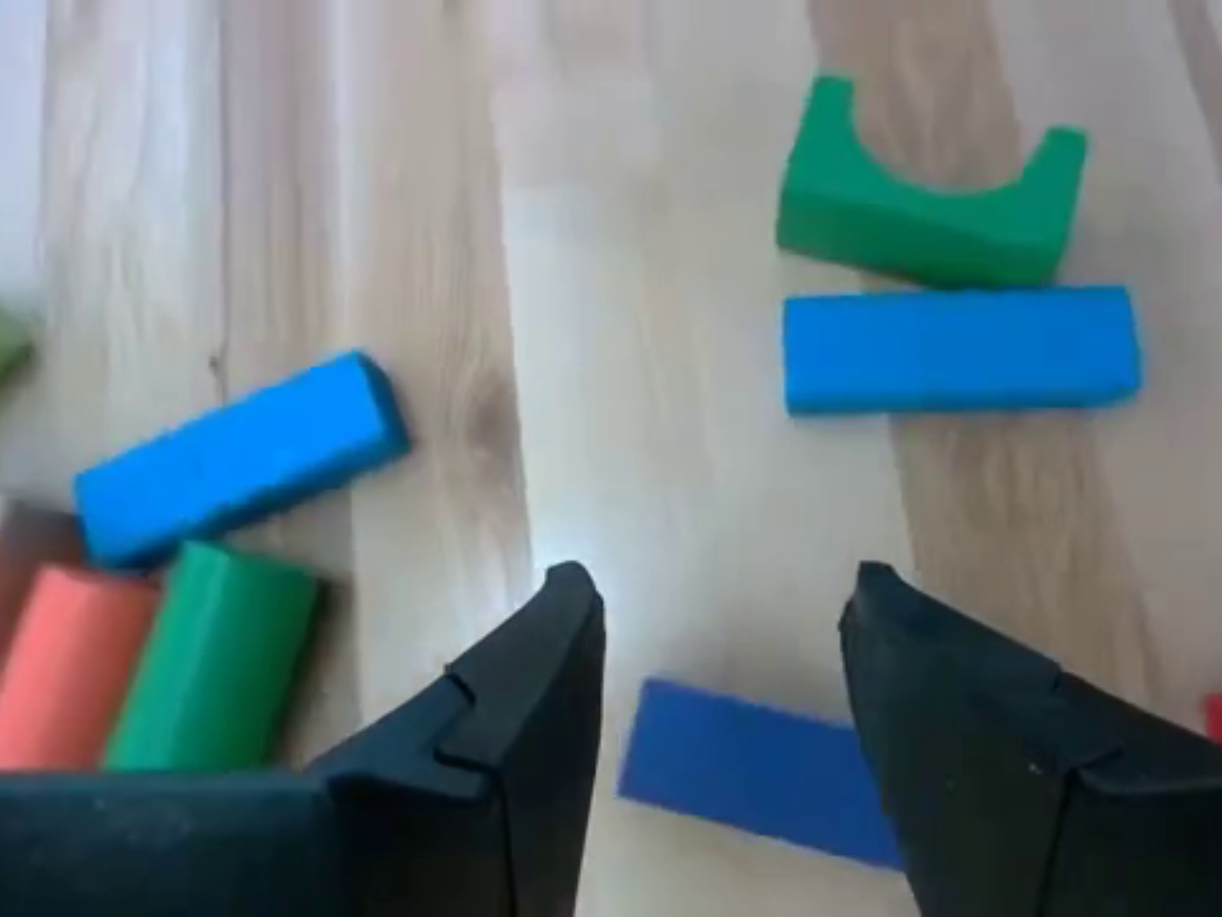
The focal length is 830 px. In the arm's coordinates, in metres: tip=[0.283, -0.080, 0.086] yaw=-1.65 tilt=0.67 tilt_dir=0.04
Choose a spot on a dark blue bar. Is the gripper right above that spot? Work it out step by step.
Dark blue bar: at (754, 765)
Where the gripper would land: (726, 662)
Offset right in the image ≈ 0.006 m
Offset up in the image ≈ -0.022 m
Image right, in the arm's axes = (cos(yaw), sin(yaw)) = (cos(-1.65), sin(-1.65)) = (-0.079, -0.997)
Image up, in the arm's axes = (-sin(yaw), cos(yaw)) = (0.997, -0.079)
Move = offset right * image right + offset up * image up = 0.006 * (-0.079, -0.997) + (-0.022) * (0.997, -0.079) = (-0.022, -0.004) m
New position = tip + move = (0.283, -0.080) + (-0.022, -0.004) = (0.261, -0.084) m
Length of the move = sqrt((-0.022)^2 + (-0.004)^2) = 0.022 m
Lined up (within 0.02 m)? 0.022 >= 0.02, so no
